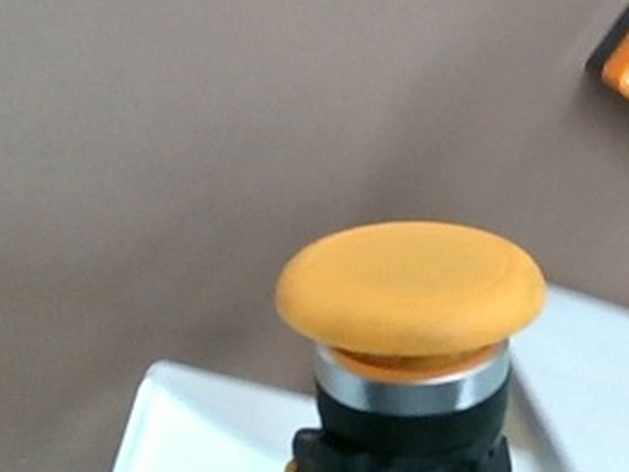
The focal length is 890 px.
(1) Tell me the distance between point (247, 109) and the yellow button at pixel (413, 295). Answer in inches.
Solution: Around 15.7 in.
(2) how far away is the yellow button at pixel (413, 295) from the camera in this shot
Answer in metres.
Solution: 0.130 m from the camera.
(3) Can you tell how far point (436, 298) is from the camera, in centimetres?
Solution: That's 12.9 cm.
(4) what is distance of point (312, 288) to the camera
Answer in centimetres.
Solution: Looks like 13.5 cm.
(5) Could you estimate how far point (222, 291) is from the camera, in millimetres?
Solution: That's 556 mm.
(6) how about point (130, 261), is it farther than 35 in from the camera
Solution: nope
